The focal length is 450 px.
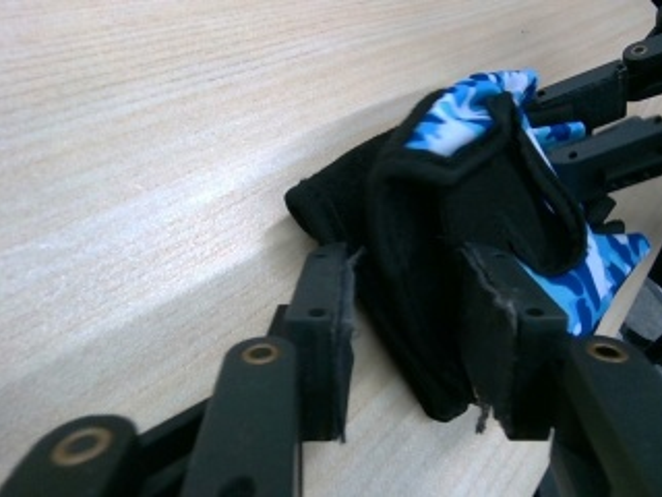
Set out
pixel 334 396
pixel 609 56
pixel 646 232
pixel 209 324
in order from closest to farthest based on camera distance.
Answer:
pixel 334 396, pixel 209 324, pixel 646 232, pixel 609 56

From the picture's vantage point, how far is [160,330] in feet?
0.312

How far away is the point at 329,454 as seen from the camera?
0.324ft

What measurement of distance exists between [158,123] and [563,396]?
0.106 meters

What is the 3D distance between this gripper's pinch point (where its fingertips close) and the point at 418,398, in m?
0.031

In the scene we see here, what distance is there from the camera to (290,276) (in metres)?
0.112

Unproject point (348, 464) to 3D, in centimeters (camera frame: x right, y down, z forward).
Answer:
(0.4, 4.8, 9.9)

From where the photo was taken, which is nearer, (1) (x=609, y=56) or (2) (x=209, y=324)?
(2) (x=209, y=324)

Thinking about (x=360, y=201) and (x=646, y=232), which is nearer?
(x=360, y=201)

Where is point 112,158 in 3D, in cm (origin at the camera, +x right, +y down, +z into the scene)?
(-4.9, -2.0, 10.6)

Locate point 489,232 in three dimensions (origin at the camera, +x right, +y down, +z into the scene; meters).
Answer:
(0.036, -0.004, 0.100)

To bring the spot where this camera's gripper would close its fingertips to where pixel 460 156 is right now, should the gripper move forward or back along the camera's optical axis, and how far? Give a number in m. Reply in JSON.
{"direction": "back", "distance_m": 0.019}

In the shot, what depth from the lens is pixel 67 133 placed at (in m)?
0.104

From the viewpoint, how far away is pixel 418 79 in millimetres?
168

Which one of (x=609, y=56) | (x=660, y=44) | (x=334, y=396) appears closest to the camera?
(x=334, y=396)

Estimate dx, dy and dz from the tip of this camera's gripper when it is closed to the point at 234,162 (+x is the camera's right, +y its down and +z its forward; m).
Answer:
(-0.044, -0.030, 0.007)

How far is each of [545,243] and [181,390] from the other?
95mm

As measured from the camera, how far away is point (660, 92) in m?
0.154

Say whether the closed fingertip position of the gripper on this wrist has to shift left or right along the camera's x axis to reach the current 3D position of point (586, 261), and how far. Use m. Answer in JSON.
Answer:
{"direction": "right", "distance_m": 0.050}

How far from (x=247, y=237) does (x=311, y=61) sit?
70mm

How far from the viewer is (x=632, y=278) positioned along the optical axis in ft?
0.567

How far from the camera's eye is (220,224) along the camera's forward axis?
11.0 centimetres

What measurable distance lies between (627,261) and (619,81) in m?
0.067

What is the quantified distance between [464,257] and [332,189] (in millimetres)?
37

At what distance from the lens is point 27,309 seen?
0.286 feet

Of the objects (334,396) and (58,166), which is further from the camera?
(58,166)

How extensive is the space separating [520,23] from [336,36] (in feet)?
0.410
